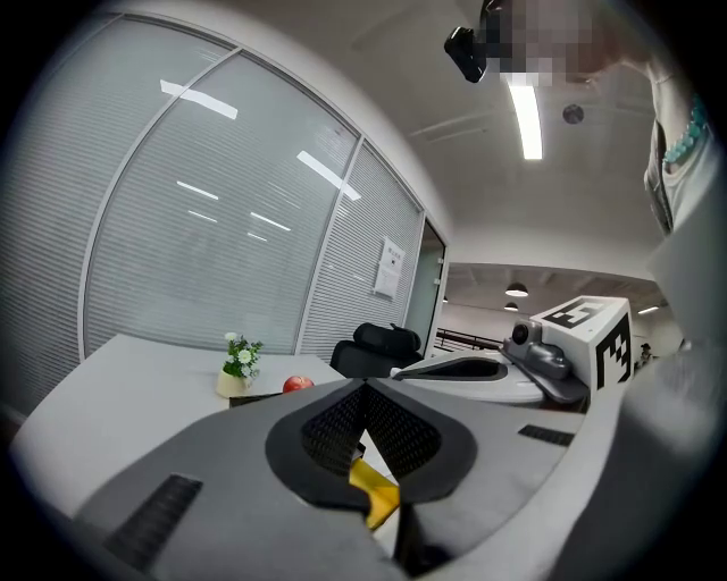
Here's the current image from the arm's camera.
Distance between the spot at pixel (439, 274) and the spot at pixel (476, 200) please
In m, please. Roughly 1.669 m.
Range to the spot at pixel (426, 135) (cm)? Roughly 172.3 cm.
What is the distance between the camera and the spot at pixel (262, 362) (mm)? Roughly 691 mm.
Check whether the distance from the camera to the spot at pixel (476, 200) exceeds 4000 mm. No.
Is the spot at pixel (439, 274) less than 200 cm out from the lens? No.
